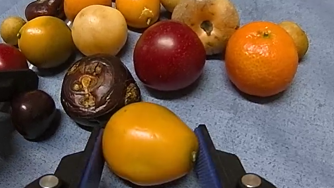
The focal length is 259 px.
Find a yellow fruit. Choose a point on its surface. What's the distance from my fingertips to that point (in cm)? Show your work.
Where the fingertips would meet: at (153, 138), depth ~ 12.9 cm
Yellow fruit: at (148, 143), depth ~ 10.1 cm
Ahead = object depth - fingertip depth = 10.1 - 12.9 = -2.8 cm
Right of the fingertips ~ -0.2 cm
Down from the fingertips ~ -0.6 cm
Total distance = sqrt(ahead**2 + right**2 + down**2) = sqrt((-2.8)**2 + (-0.2)**2 + (-0.6)**2) = 2.9 cm
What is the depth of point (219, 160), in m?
0.09
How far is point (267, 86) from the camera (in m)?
0.13
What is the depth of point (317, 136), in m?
0.12
